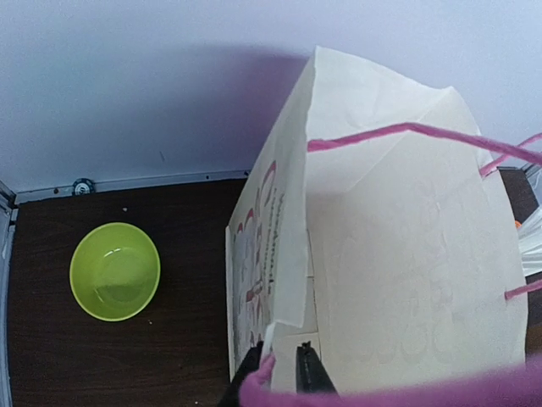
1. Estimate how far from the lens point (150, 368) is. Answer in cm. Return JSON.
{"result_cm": 27.7}
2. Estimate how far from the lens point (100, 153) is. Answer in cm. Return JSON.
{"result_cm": 32.4}
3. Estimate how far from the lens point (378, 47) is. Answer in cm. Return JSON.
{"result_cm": 25.4}
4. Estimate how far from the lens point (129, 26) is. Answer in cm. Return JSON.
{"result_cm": 18.8}
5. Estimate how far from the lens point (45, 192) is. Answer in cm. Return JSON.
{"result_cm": 35.4}
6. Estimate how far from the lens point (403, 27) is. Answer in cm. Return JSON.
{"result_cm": 23.1}
